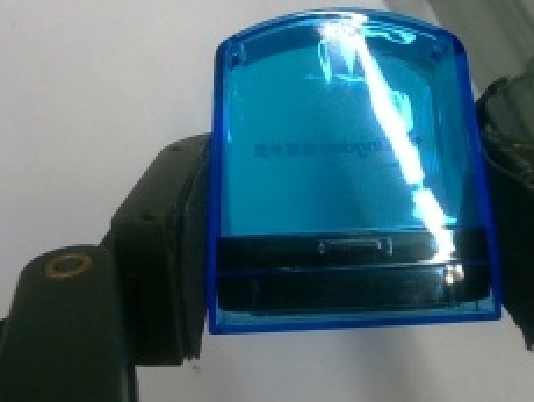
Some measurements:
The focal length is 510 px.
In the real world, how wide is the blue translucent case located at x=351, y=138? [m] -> 0.048 metres
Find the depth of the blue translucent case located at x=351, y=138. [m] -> 0.089 metres
